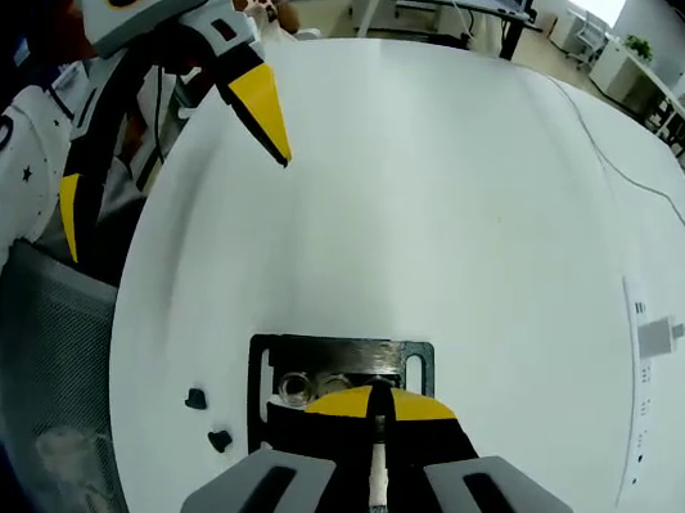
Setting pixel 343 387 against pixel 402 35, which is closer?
pixel 343 387

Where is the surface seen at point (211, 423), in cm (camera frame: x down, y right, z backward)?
(13.4, -11.2, -17.4)

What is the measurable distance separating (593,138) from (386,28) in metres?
2.483

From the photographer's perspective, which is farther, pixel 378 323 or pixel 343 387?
pixel 378 323

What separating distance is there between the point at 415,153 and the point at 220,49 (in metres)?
0.215

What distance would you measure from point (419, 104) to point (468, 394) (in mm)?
321

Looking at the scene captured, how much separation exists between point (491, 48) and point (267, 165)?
2.060 meters

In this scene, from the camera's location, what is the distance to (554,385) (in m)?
0.163

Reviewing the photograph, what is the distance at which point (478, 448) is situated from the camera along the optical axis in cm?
15.4

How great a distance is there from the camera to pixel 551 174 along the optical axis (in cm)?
24.7

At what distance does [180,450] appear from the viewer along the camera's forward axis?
6.41 inches

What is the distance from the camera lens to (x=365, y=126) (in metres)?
0.280

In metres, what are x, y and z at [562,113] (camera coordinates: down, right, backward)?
(-0.245, 0.358, -0.297)

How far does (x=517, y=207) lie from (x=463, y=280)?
0.349 feet

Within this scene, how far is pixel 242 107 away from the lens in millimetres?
103

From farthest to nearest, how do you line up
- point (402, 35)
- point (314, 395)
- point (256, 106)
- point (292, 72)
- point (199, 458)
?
point (402, 35) > point (292, 72) > point (199, 458) > point (314, 395) > point (256, 106)

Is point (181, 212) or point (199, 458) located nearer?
point (199, 458)

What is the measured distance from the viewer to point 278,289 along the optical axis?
21.4cm

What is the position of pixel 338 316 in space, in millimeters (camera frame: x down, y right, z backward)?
(46, -3, -203)

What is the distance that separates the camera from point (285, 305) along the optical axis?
0.209m

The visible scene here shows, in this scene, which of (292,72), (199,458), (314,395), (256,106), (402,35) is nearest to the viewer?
(256,106)

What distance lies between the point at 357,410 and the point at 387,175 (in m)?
0.216

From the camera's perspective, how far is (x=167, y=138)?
61.8 centimetres
